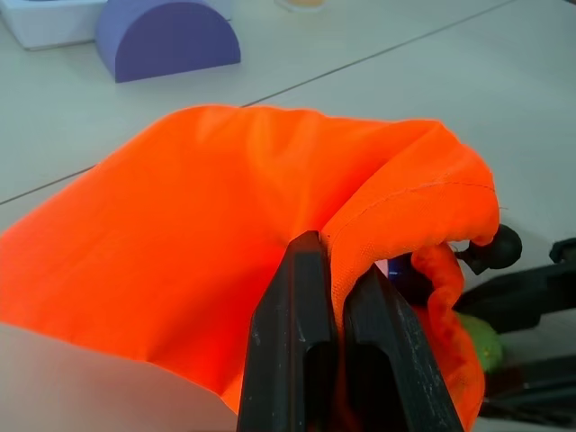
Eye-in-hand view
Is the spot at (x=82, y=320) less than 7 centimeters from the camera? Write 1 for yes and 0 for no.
0
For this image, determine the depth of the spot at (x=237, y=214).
12.3 centimeters
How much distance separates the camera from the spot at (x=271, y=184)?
11.9 centimeters
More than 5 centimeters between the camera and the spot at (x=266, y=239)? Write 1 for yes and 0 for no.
1
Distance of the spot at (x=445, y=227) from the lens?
7.8 centimeters
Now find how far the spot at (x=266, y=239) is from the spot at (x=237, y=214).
1.4 centimeters
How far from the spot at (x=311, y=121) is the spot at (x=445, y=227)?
6.8 centimeters
